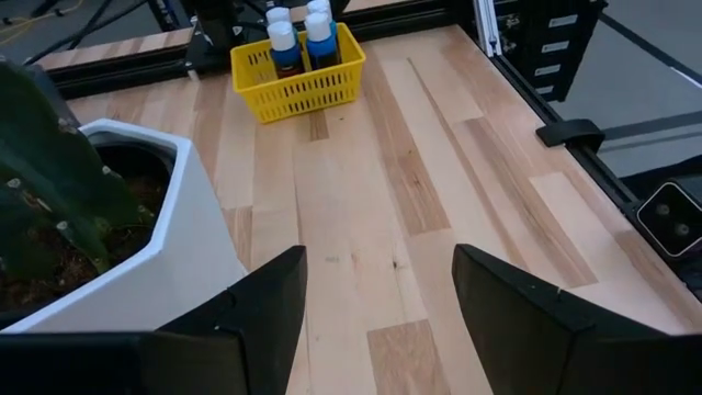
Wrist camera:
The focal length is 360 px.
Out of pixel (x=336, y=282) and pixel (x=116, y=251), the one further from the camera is pixel (x=336, y=282).
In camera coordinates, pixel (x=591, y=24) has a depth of 581 millimeters.
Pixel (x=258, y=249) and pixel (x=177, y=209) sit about 148 millimeters from each other.
